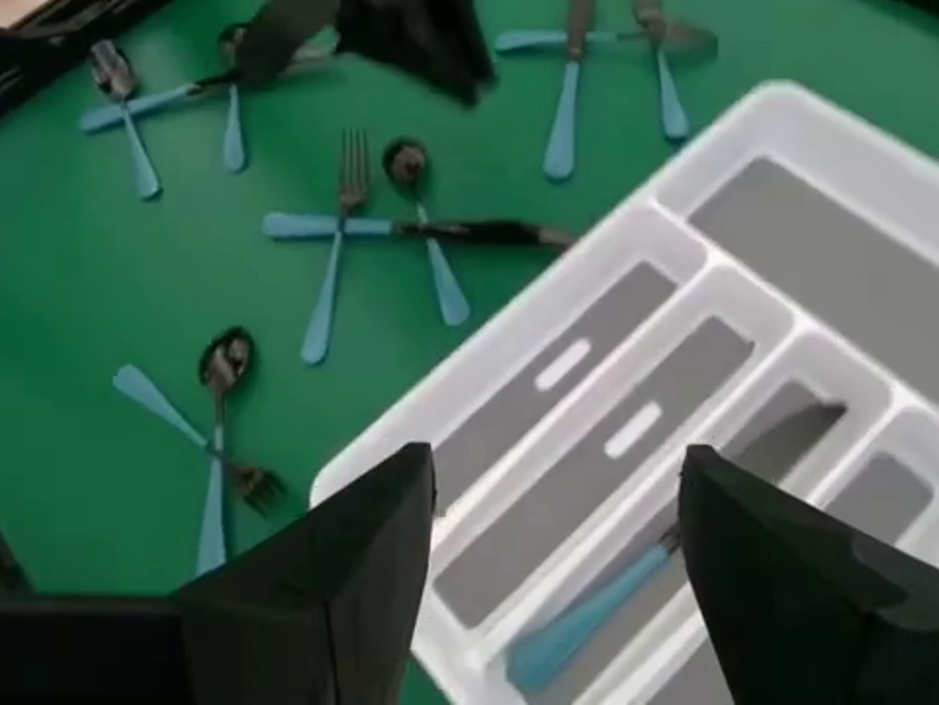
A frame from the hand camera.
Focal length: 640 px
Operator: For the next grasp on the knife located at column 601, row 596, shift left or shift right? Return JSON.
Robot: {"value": "right"}
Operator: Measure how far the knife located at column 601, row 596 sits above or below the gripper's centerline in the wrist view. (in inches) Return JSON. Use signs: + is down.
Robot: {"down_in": 7.1}
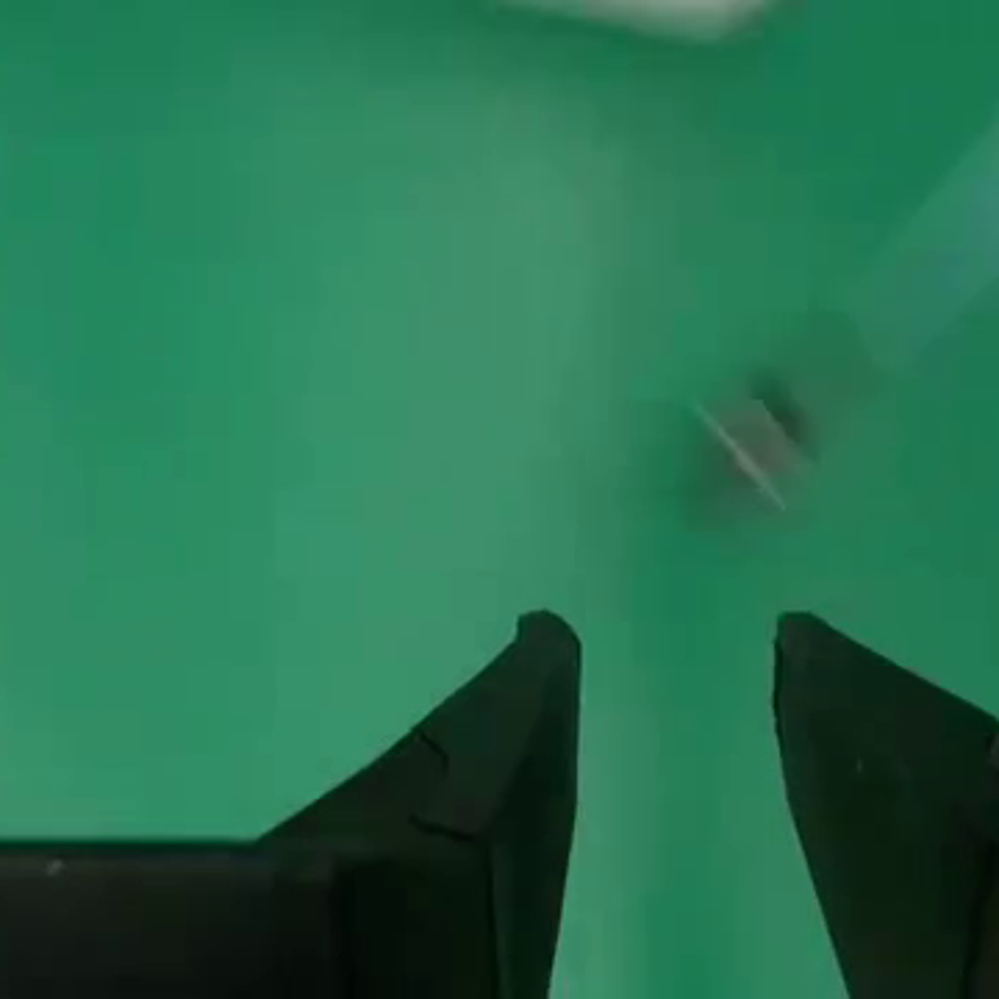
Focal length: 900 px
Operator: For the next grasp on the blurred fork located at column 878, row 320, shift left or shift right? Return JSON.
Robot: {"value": "right"}
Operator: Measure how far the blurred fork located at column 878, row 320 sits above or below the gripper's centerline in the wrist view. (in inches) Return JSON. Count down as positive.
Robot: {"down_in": -0.6}
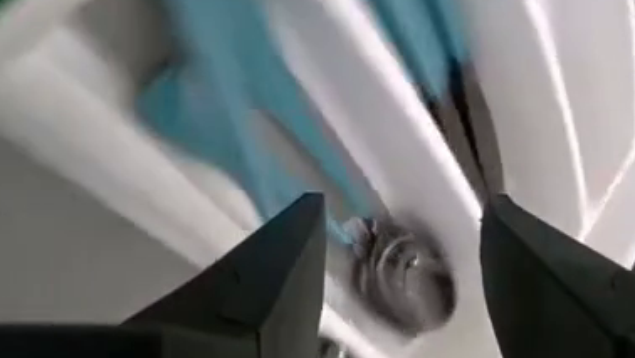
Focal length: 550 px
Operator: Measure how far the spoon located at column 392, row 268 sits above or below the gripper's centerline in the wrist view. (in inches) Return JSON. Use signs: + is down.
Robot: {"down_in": 2.5}
